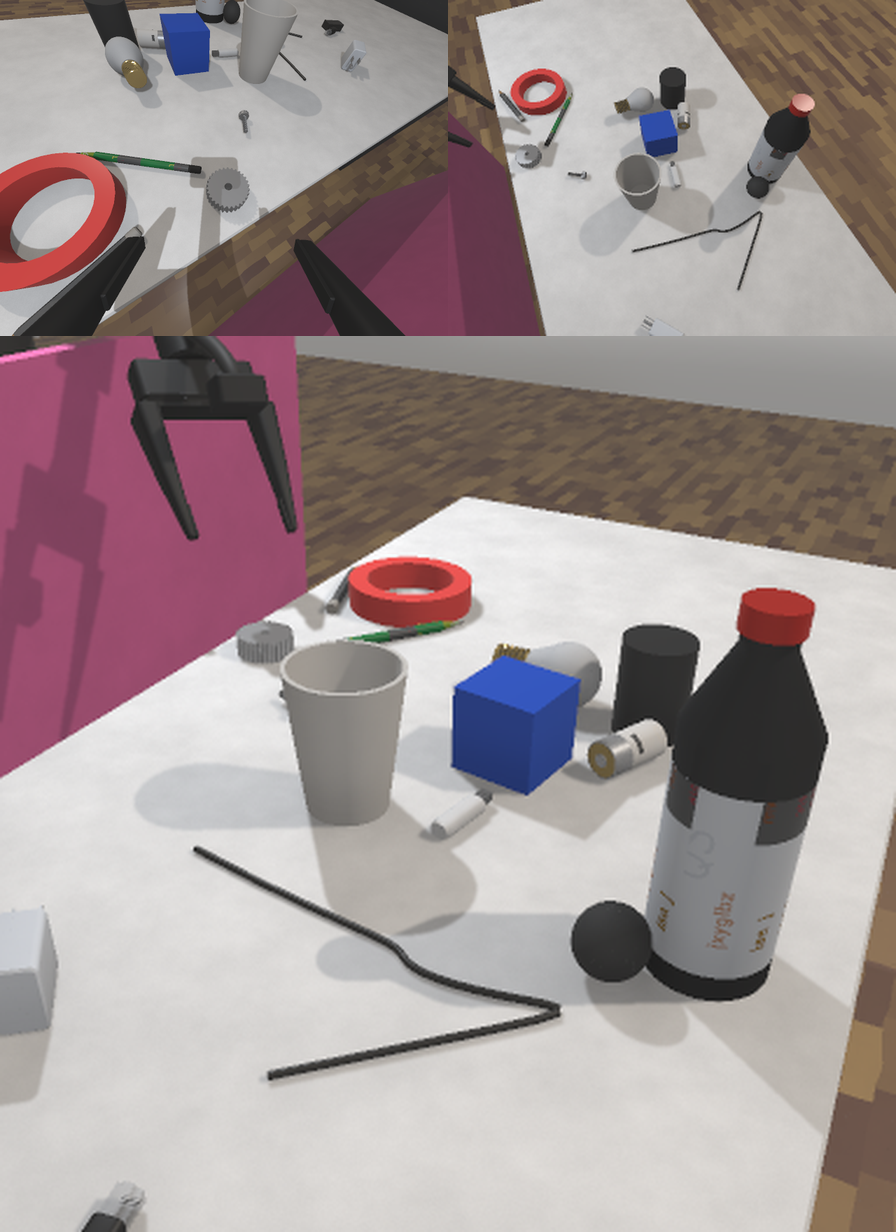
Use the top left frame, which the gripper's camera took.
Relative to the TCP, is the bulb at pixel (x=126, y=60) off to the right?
No.
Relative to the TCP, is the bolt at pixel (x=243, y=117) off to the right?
Yes.
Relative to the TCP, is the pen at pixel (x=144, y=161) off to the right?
No.
